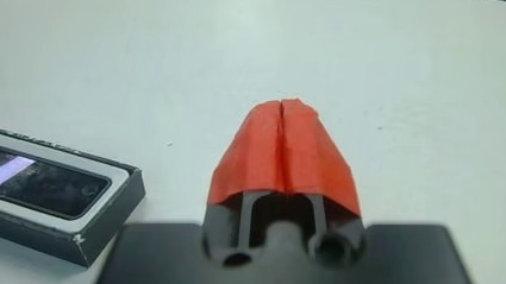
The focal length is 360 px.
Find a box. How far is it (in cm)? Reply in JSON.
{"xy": [75, 240], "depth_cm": 15.1}
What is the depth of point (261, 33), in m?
0.375
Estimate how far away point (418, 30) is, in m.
0.418
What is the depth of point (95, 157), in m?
0.187
